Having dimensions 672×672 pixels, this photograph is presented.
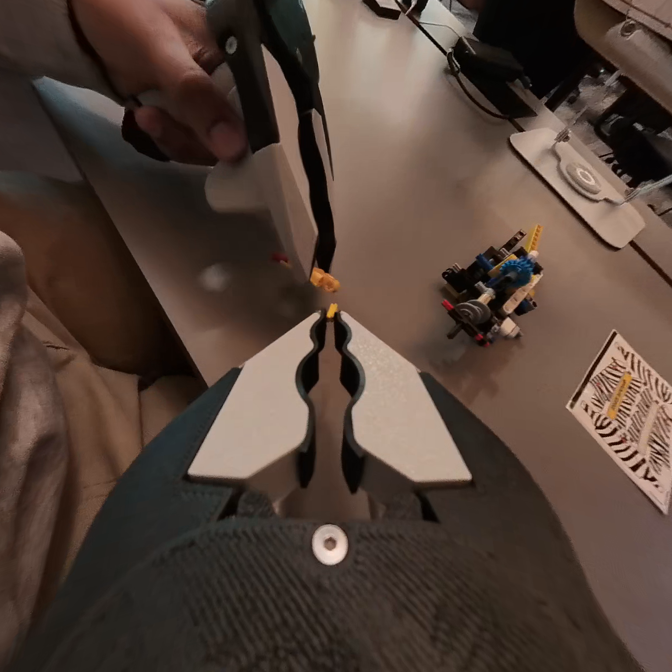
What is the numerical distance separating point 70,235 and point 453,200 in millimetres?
351

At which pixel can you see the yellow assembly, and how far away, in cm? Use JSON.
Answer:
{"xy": [324, 281], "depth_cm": 18.0}

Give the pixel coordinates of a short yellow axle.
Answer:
(331,309)

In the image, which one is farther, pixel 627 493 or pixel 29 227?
pixel 627 493

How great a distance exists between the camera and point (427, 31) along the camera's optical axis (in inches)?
20.99

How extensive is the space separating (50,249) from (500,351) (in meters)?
0.35

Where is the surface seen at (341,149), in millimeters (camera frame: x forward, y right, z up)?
(303, 6, 189)

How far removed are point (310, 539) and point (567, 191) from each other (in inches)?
22.14

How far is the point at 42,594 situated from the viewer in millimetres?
124

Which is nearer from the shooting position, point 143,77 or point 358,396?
point 358,396

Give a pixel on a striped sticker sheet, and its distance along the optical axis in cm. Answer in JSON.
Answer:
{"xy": [632, 418], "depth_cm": 27.4}

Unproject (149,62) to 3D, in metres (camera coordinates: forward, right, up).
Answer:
(0.145, -0.091, 0.133)

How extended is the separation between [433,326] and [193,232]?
0.635 feet

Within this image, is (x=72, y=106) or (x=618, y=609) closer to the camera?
(x=618, y=609)

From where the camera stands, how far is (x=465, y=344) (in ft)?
0.81

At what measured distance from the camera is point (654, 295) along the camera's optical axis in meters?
0.39

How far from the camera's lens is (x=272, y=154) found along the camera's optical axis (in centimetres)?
13.4

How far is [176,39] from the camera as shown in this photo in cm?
14.3

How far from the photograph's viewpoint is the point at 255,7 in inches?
5.05

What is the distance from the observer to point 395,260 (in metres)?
0.26
